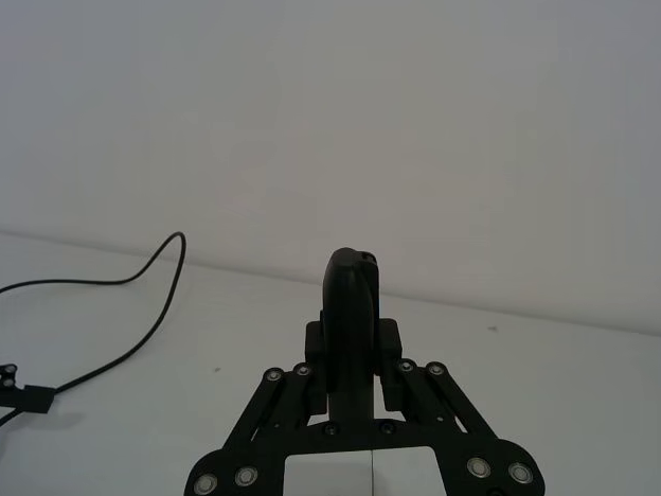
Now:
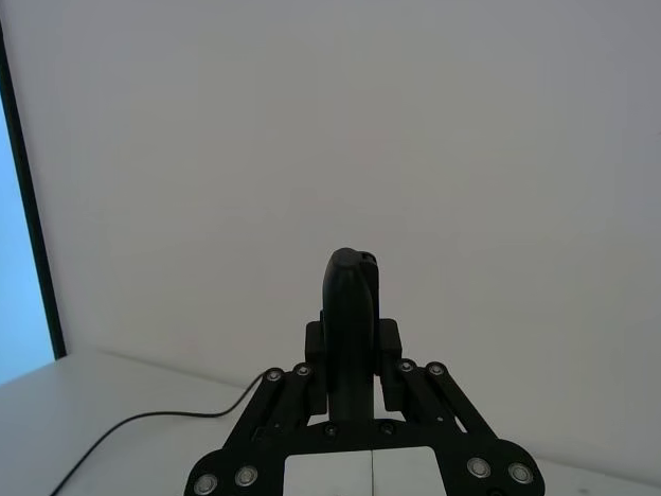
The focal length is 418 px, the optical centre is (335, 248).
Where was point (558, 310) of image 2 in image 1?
[491, 149]
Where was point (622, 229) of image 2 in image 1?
[566, 54]
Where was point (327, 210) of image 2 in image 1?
[239, 32]
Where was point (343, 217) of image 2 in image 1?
[259, 42]
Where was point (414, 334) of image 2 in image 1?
[339, 183]
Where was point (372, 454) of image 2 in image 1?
on the gripper
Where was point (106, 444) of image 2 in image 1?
out of view
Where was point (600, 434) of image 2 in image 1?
[515, 277]
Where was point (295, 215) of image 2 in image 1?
[199, 40]
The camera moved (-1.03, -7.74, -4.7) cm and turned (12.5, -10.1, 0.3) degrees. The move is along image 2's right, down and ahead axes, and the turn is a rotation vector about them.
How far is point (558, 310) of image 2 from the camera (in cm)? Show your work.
Same point in image 1: (491, 149)
Lens distortion: small
Without the rotation = (491, 149) rotated by (-12.5, 10.1, -0.3) degrees = (576, 237)
Disparity in y = 237 - 310 = -73 px
Pixels from centre = 237 - 248 = -11 px
Depth = (focal length · move down - pixels from centre · move ahead) / disparity = (418 · (-7.74) - (-11) · (-4.7)) / (-73) = (-3235.32 - 51.7) / (-73) = -3287.02 / (-73) = 45.0 cm
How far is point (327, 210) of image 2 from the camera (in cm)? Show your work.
Same point in image 1: (239, 32)
Lens distortion: small
Without the rotation = (239, 32) rotated by (-12.5, 10.1, -0.3) degrees = (318, 141)
Disparity in y = 141 - 210 = -69 px
Pixels from centre = 141 - 248 = -107 px
Depth = (focal length · move down - pixels from centre · move ahead) / disparity = (418 · (-7.74) - (-107) · (-4.7)) / (-69) = (-3235.32 - 502.9) / (-69) = -3738.22 / (-69) = 54.2 cm
